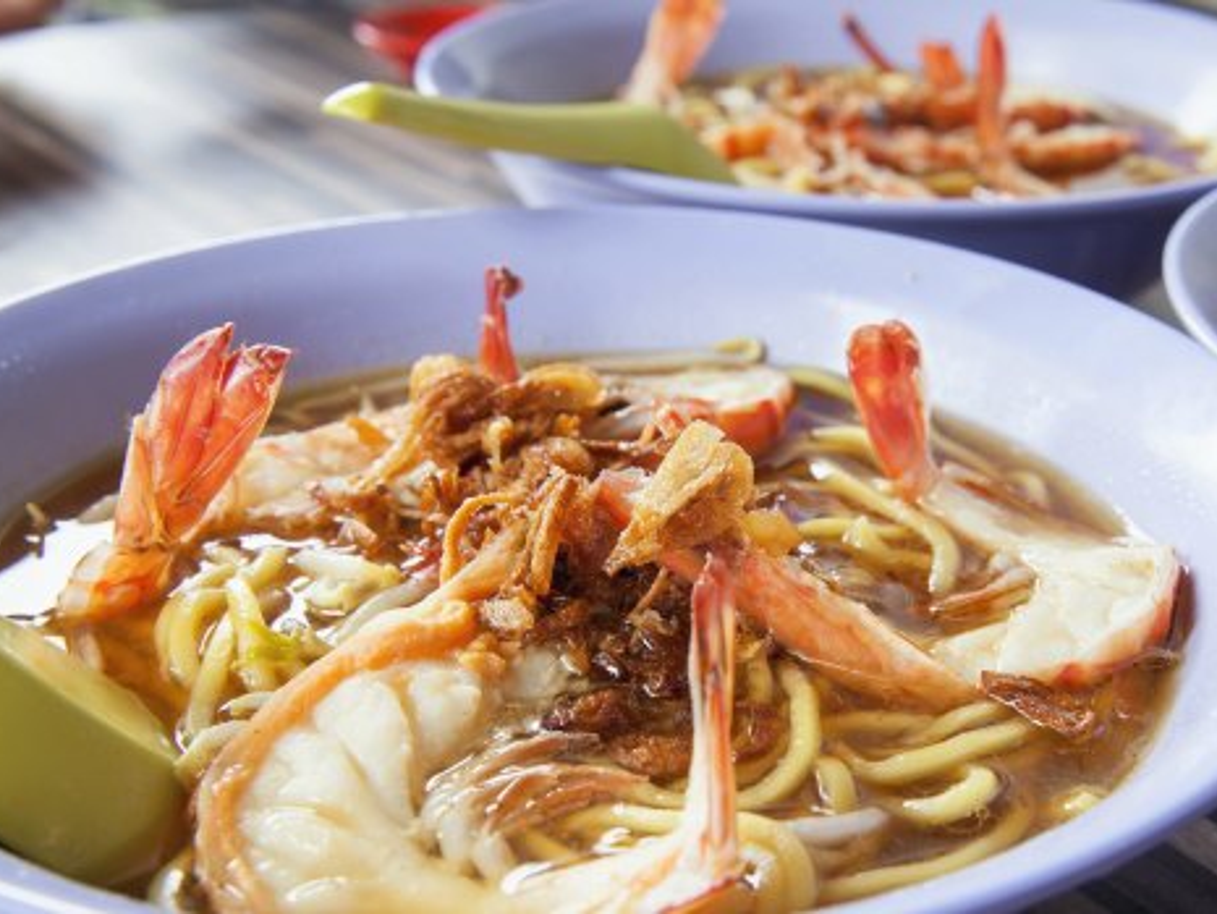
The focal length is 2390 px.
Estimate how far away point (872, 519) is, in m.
0.430
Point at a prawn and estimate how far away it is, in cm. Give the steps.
Location: (762, 577)
Opposite edges: (605, 472), (946, 708)
Apparent size = sqrt((946 - 605)**2 + (708 - 472)**2) = 415 px
Real size ~ 6.4 cm
Depth = focal length * real size / apparent size = 2390 * 6.4 / 415 = 36.9 cm
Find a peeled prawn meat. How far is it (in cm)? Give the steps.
Location: (1058, 556)
Opposite edges: (849, 347), (1121, 663)
Apparent size = sqrt((1121 - 849)**2 + (663 - 347)**2) = 417 px
Real size ~ 6.9 cm
Depth = focal length * real size / apparent size = 2390 * 6.9 / 417 = 39.5 cm
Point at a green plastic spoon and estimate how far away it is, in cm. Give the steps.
Location: (543, 127)
Opposite edges: (328, 100), (726, 163)
Apparent size = sqrt((726 - 328)**2 + (163 - 100)**2) = 403 px
Real size ~ 8.6 cm
Depth = focal length * real size / apparent size = 2390 * 8.6 / 403 = 51.0 cm
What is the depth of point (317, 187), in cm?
63.8
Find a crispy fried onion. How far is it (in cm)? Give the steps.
Location: (687, 498)
Opposite edges: (613, 572), (739, 446)
Apparent size = sqrt((739 - 613)**2 + (572 - 446)**2) = 178 px
Real size ~ 2.6 cm
Depth = focal length * real size / apparent size = 2390 * 2.6 / 178 = 34.9 cm
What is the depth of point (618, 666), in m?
0.373
